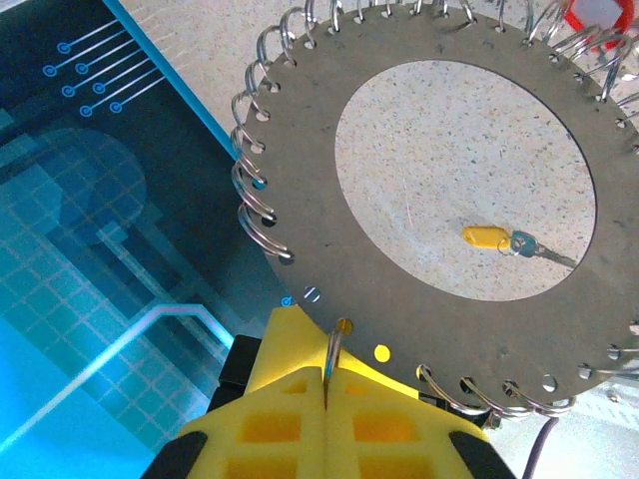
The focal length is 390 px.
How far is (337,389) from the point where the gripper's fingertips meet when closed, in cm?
1.6

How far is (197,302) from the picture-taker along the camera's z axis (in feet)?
2.131

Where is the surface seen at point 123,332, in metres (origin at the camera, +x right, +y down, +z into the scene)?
(-0.307, 0.139, 0.603)

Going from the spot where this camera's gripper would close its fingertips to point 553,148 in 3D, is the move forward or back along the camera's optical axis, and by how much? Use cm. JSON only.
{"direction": "forward", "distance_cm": 15.3}

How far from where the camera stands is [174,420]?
2.039 ft

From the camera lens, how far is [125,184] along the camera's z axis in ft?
2.035

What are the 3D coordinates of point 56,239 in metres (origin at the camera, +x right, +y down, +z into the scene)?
(-0.395, -0.007, 0.577)

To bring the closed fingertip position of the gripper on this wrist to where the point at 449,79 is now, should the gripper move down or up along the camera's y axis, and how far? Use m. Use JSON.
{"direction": "up", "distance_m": 0.147}

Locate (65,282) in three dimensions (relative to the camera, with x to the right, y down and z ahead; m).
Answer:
(-0.381, 0.059, 0.578)

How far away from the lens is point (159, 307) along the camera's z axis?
62.6cm

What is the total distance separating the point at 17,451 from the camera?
539 mm

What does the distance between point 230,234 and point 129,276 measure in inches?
6.83

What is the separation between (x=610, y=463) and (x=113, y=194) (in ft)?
2.507

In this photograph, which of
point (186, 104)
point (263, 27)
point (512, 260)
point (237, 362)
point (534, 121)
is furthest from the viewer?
point (186, 104)

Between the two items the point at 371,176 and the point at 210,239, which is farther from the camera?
the point at 210,239

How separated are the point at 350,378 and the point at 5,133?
0.693m

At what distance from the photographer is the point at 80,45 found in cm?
60.9

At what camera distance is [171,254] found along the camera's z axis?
64.0cm

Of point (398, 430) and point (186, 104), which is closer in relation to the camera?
point (398, 430)

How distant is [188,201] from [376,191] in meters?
0.370

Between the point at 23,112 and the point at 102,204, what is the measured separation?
0.169 m

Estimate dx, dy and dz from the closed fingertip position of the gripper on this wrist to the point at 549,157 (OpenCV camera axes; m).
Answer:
(0.147, -0.091, 0.159)

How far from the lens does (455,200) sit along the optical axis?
0.343 m

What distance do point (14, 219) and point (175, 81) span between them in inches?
12.62

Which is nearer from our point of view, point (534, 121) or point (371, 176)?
point (534, 121)

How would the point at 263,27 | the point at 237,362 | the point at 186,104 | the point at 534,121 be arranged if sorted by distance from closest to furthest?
the point at 237,362, the point at 534,121, the point at 263,27, the point at 186,104

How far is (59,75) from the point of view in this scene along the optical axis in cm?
59.4
